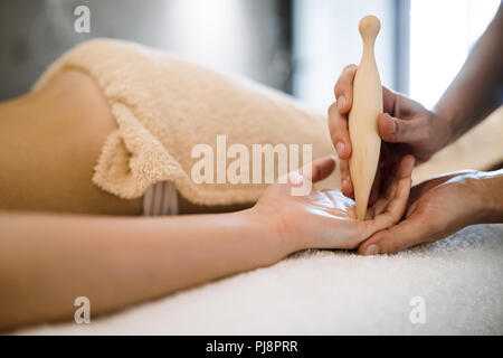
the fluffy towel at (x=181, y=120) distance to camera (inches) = 22.8
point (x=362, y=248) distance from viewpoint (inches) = 17.6
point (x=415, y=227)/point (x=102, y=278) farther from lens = point (x=415, y=227)
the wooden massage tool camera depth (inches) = 17.6
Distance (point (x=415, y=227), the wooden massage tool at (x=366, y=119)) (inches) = 4.6
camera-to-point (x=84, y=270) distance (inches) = 13.0
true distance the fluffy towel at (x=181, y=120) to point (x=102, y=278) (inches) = 11.3
